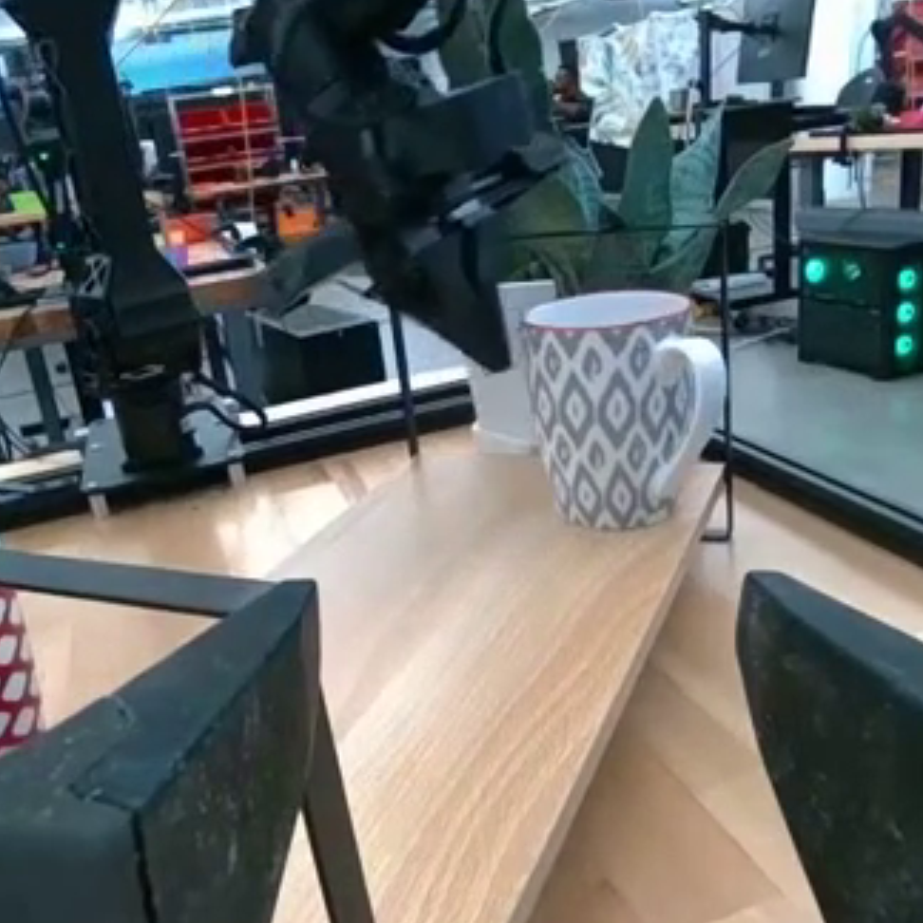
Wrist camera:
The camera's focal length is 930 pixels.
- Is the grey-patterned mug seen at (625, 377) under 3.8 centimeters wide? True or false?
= False
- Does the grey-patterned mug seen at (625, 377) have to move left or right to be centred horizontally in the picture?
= left
